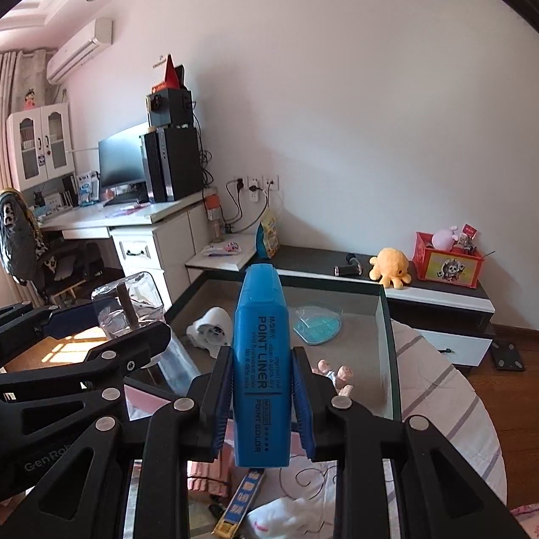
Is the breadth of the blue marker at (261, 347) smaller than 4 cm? yes
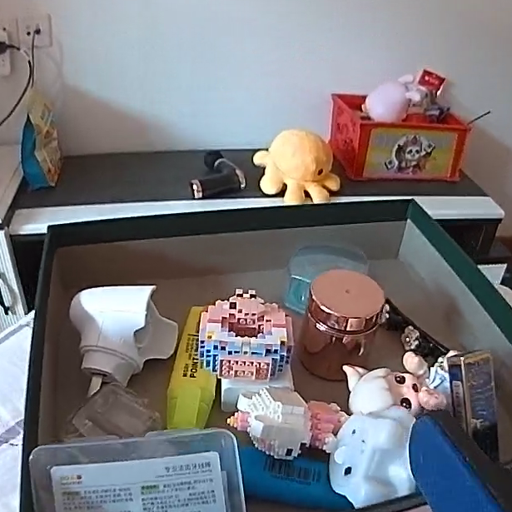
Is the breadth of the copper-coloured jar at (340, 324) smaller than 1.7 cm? no
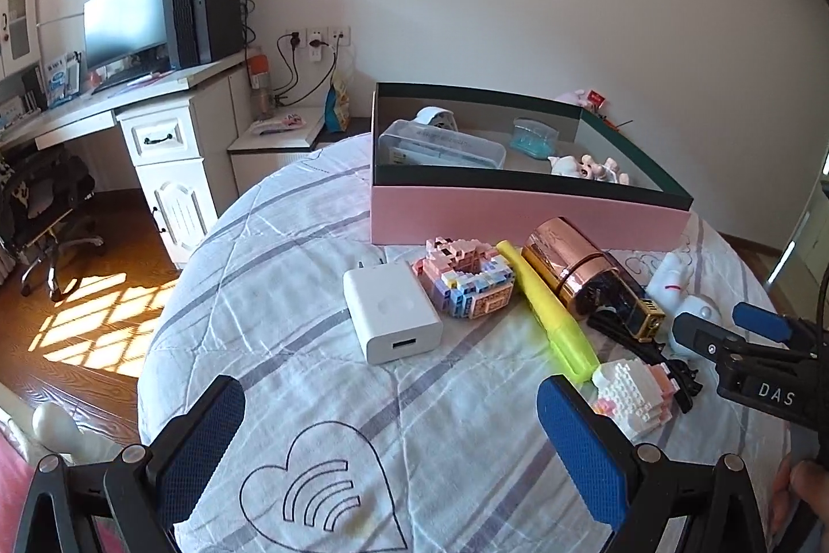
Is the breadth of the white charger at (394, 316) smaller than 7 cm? yes
